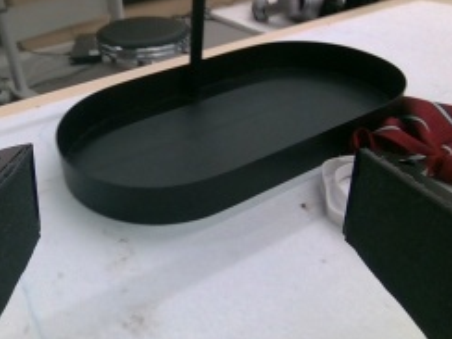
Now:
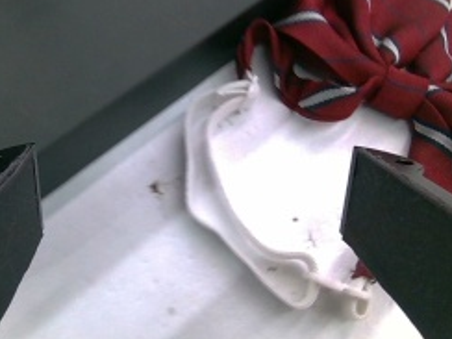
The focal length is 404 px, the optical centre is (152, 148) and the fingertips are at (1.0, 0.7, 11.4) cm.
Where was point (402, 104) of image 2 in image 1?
out of view
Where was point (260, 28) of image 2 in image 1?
[362, 132]
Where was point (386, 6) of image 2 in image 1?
[440, 132]
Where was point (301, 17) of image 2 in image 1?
[387, 127]
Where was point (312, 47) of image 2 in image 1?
[395, 140]
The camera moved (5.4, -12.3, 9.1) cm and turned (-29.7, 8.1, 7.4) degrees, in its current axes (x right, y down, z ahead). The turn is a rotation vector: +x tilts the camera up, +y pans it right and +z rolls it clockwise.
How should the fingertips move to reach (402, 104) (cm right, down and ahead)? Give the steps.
Match in image 1: out of view, so can't triangulate
Depth by eye ~ 15.3 cm
Right of the camera = (x - centre x) * depth / focal length = (402 - 152) * 15.3 / 404 = 9.5 cm
Down from the camera = (y - centre y) * depth / focal length = (104 - 148) * 15.3 / 404 = -1.7 cm
Offset = (right, down, depth) - fingertips = (9.5, -1.7, 15.3) - (1.0, 0.7, 11.4) = (8.5, -2.4, 3.9) cm
Would the fingertips close on that exact spot? no
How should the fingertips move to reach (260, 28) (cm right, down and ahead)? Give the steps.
Match in image 1: (362, 132)
Lens distortion: small
Without the rotation = (362, 132) rotated by (29.7, -8.1, -7.4) degrees = (306, -124)
Disparity in y = -124 - 28 = -152 px
Pixels from centre = -124 - 148 = -272 px
Depth = (focal length * move down - pixels from centre * move ahead) / disparity = (404 * (-12.3) - (-272) * 9.1) / (-152) = (-4969.2 - (-2475.2)) / (-152) = -2494 / (-152) = 16.4 cm
Right of the camera = (x - centre x) * depth / focal length = (260 - 152) * 16.4 / 404 = 4.4 cm
Down from the camera = (y - centre y) * depth / focal length = (28 - 148) * 16.4 / 404 = -4.9 cm
Offset = (right, down, depth) - fingertips = (4.4, -4.9, 16.4) - (1.0, 0.7, 11.4) = (3.4, -5.6, 5.0) cm
Would the fingertips close on that exact spot? no
